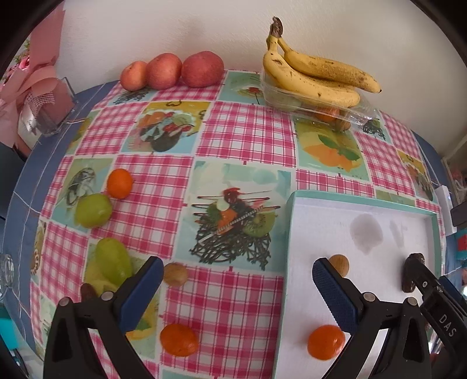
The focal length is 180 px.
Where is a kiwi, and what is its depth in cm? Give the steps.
Position in the image: (261, 224)
Edge pixels: (249, 235), (274, 211)
Size in pixels = √((274 - 249)² + (235 - 211)²) = 35 px
Actual size ≈ 3.7 cm
Distance = focal length × actual size / size in pixels = 180 × 3.7 / 35 = 19.0 cm
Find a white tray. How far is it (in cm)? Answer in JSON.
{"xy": [321, 217], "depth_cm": 18.1}
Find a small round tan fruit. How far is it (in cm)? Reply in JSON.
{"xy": [175, 274], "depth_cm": 14.2}
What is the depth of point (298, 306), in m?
0.148
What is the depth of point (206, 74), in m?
0.242
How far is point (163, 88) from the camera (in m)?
0.270
